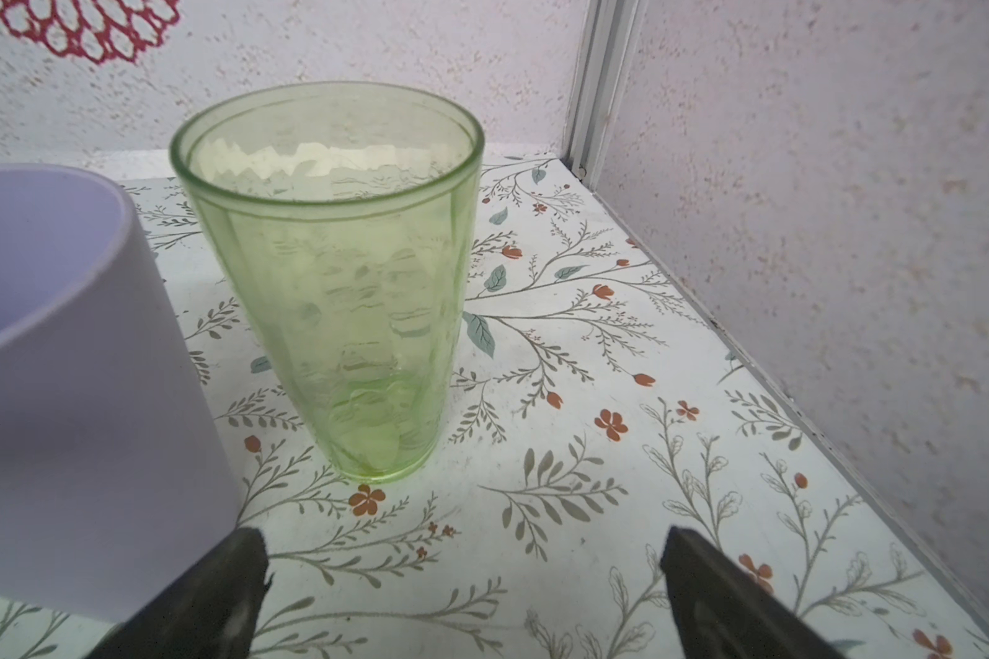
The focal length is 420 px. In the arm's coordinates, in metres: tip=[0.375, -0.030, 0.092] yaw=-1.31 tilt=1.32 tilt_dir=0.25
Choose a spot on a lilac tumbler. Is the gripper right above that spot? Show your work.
Lilac tumbler: at (59, 489)
Where the gripper would land: (456, 653)
Error right in the picture: about -0.092 m
Error up in the picture: about 0.010 m
Picture right, in the arm's axes = (cos(yaw), sin(yaw)) = (cos(-1.31), sin(-1.31)) = (0.258, -0.966)
Picture up, in the arm's axes = (-sin(yaw), cos(yaw)) = (0.966, 0.258)
Move = error right * picture right + error up * picture up = -0.092 * (0.258, -0.966) + 0.010 * (0.966, 0.258) = (-0.014, 0.091) m
New position = tip + move = (0.375, -0.030) + (-0.014, 0.091) = (0.361, 0.061) m
Length of the move = sqrt((-0.014)^2 + 0.091^2) = 0.092 m
Lined up (within 0.02 m)? 0.092 >= 0.02, so no
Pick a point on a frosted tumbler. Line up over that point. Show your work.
Frosted tumbler: at (349, 207)
Where the gripper would land: (456, 653)
Error right in the picture: about -0.026 m
Error up in the picture: about 0.043 m
Picture right, in the arm's axes = (cos(yaw), sin(yaw)) = (cos(-1.31), sin(-1.31)) = (0.258, -0.966)
Picture up, in the arm's axes = (-sin(yaw), cos(yaw)) = (0.966, 0.258)
Move = error right * picture right + error up * picture up = -0.026 * (0.258, -0.966) + 0.043 * (0.966, 0.258) = (0.035, 0.036) m
New position = tip + move = (0.375, -0.030) + (0.035, 0.036) = (0.410, 0.006) m
Length of the move = sqrt(0.035^2 + 0.036^2) = 0.050 m
Lined up before moving (within 0.02 m)? 0.050 >= 0.02, so no
